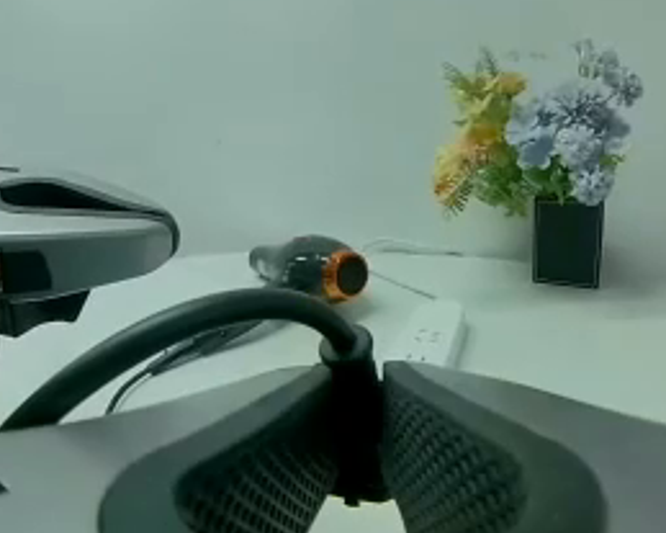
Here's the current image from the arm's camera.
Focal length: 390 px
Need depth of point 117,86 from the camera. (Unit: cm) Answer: 83.3 cm
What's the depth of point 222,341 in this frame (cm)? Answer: 48.4 cm
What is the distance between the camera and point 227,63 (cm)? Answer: 69.2 cm
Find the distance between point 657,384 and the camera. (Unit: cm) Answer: 29.7 cm
